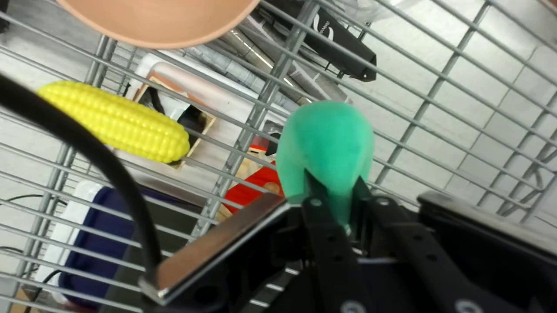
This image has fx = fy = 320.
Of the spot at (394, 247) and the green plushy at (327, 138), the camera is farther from the green plushy at (327, 138).
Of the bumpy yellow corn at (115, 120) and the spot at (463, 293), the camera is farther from the bumpy yellow corn at (115, 120).
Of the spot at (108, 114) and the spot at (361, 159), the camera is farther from the spot at (108, 114).
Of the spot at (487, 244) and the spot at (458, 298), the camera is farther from the spot at (487, 244).
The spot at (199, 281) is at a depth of 84 mm.
